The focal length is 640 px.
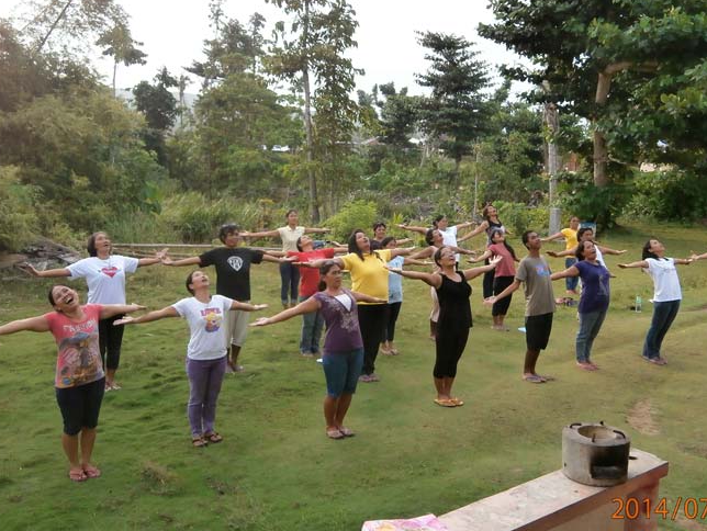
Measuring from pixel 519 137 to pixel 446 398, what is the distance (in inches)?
834

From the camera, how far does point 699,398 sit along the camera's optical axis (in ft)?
23.1

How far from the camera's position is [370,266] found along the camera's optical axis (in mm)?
6775

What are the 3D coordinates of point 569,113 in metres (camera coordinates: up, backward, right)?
(4.73, -19.66, 6.69)

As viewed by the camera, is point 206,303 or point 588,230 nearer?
point 206,303

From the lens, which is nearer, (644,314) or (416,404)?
(416,404)

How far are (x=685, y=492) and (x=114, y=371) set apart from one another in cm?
541

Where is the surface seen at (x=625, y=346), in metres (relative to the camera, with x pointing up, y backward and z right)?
(-1.12, -9.03, 3.79)

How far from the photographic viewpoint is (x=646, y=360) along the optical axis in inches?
328

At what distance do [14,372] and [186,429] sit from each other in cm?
306

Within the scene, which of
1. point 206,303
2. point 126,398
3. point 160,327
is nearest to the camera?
point 206,303

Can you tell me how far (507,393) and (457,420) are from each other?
1.04 metres

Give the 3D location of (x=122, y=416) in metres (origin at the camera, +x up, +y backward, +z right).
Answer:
(-1.47, -6.29, -2.26)

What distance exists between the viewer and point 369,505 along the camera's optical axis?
469 centimetres

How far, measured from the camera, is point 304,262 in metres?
7.26

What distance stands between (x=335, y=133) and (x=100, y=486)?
15.0 metres

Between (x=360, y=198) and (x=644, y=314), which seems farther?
(x=360, y=198)

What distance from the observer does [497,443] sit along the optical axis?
19.1 feet

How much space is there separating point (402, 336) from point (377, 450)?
3.93 m

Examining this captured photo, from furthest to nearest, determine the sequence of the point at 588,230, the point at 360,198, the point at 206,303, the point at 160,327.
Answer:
1. the point at 360,198
2. the point at 160,327
3. the point at 588,230
4. the point at 206,303

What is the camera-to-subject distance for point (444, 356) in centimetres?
645

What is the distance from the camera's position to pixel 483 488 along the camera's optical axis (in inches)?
195

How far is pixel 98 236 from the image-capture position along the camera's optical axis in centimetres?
627
